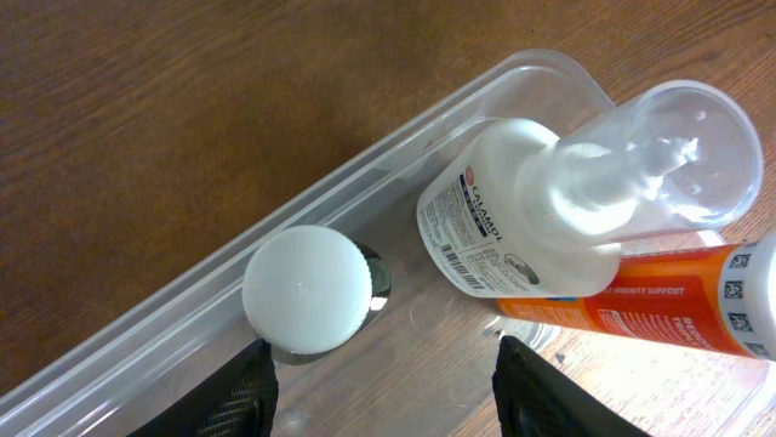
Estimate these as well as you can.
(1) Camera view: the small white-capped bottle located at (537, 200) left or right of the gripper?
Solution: right
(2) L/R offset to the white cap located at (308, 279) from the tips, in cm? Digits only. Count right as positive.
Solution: -1.7
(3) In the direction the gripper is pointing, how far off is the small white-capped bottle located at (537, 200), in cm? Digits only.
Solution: 2.8
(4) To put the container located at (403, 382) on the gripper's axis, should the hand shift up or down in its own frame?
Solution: down
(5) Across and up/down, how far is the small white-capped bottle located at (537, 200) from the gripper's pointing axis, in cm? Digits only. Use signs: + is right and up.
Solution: 4.1, 3.0
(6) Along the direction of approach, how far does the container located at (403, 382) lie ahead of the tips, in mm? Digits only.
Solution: 74
